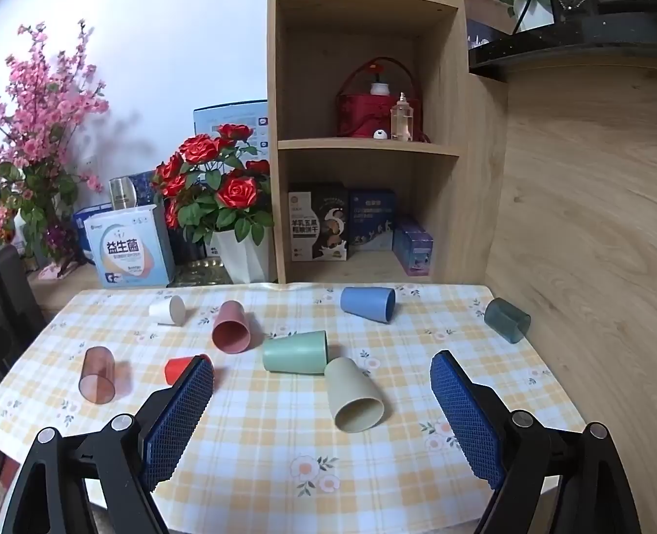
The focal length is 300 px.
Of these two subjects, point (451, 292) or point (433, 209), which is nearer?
point (451, 292)

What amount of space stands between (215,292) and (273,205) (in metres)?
0.272

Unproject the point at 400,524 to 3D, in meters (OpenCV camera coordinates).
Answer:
(0.089, 0.304, 0.253)

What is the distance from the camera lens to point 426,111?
0.780 m

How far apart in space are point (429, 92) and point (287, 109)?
16.61 inches

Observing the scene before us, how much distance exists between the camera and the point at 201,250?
976 mm

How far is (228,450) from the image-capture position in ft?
1.146

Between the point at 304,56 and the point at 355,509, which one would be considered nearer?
the point at 355,509

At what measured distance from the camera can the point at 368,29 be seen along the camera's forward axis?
0.711 meters

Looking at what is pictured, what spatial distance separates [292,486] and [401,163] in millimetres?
966

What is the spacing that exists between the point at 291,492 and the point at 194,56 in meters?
1.196

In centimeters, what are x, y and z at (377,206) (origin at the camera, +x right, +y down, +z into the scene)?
(16.1, -19.8, 97.0)

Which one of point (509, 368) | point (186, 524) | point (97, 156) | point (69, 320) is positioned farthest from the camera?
point (97, 156)

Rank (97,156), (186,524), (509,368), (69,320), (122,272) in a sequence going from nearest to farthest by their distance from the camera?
(186,524) → (509,368) → (69,320) → (122,272) → (97,156)

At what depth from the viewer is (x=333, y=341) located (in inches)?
22.83

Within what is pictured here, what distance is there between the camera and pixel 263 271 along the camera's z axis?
0.761 meters

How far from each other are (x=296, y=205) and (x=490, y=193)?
0.545m

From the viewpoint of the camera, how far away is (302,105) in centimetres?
87.8

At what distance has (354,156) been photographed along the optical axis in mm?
963

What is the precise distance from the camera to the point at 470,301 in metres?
0.703

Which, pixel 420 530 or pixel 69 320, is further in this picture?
pixel 69 320

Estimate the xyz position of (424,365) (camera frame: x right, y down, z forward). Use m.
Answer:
(0.177, 0.178, 0.513)

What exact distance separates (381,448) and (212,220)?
0.553m
